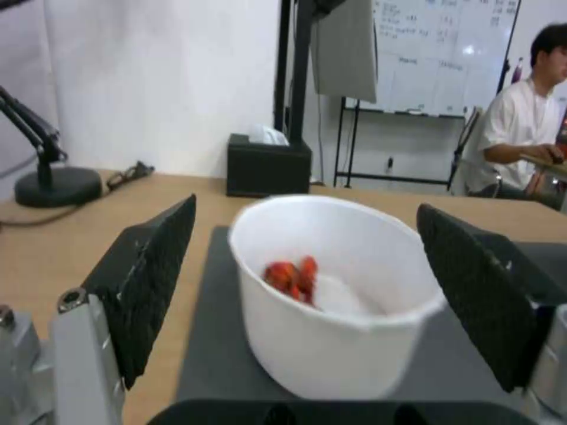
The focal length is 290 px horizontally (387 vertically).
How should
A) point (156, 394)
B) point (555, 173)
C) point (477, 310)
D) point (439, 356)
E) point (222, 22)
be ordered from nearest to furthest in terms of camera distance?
point (477, 310), point (156, 394), point (439, 356), point (222, 22), point (555, 173)

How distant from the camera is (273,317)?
10.24 inches

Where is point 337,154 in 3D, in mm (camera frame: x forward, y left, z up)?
(2907, -555, 455)

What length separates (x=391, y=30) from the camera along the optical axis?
107.31 inches

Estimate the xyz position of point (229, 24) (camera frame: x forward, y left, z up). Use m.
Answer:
(0.717, 0.133, 0.358)

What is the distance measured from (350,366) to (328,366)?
0.02 m

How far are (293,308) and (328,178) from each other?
10.091 ft

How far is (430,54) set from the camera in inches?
111.07

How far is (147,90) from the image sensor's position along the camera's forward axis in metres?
0.74

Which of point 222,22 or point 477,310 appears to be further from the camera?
point 222,22

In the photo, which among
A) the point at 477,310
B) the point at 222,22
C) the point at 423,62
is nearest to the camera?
the point at 477,310

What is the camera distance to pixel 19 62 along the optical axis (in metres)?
0.65

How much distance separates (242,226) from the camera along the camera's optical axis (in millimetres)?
359

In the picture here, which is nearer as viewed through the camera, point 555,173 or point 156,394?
point 156,394

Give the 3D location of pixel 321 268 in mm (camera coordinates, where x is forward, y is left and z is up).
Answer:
(434, -58, -61)

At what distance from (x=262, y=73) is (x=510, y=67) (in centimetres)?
340.3

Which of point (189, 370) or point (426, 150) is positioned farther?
point (426, 150)

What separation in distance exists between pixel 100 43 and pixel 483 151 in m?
2.23

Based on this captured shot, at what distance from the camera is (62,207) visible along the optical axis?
561 millimetres

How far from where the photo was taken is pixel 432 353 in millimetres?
351

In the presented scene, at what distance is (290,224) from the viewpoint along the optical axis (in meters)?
0.43

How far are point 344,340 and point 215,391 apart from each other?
0.13 metres

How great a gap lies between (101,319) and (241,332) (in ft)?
0.94
